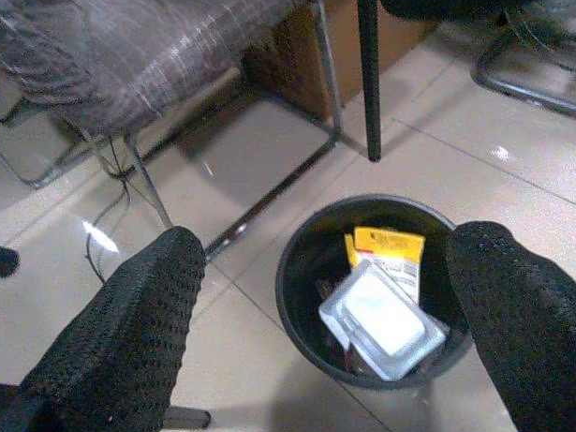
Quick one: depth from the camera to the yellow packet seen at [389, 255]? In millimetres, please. about 595 millimetres
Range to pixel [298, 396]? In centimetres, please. about 68.3 centimetres
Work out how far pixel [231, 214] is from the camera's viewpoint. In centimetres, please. about 91.4 centimetres
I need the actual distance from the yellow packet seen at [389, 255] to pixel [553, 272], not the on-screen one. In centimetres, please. about 54.0 centimetres
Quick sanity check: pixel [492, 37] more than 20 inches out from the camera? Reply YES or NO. YES
